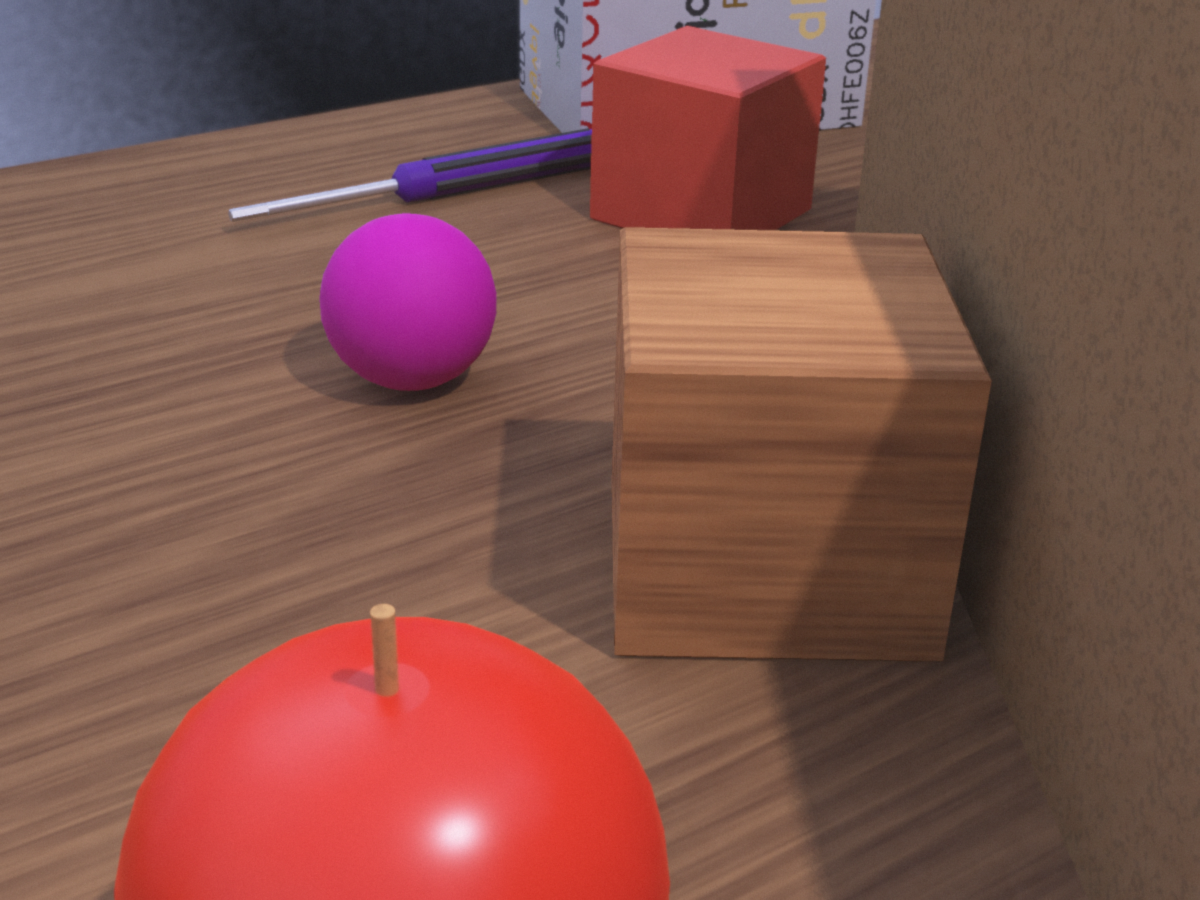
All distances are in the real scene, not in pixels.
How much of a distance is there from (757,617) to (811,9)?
27.2 centimetres

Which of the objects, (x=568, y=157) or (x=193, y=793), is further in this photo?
(x=568, y=157)

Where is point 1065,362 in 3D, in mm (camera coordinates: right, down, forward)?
(67, -13, 226)

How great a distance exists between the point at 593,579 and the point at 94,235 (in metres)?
0.200

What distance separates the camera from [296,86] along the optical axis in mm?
2509

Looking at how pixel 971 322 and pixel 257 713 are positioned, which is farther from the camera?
pixel 971 322

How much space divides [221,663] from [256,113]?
225.1 centimetres

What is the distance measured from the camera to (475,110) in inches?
19.85

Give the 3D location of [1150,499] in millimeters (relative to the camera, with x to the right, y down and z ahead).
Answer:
(69, 6, 196)

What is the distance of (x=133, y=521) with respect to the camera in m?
0.293

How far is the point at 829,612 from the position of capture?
25.6 centimetres

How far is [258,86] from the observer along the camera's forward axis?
2504mm

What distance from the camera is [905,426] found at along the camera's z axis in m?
0.238

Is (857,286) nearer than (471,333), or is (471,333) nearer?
(857,286)

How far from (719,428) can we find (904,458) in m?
0.029

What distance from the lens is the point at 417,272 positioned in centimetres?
31.7

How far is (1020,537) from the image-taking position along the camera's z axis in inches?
9.69
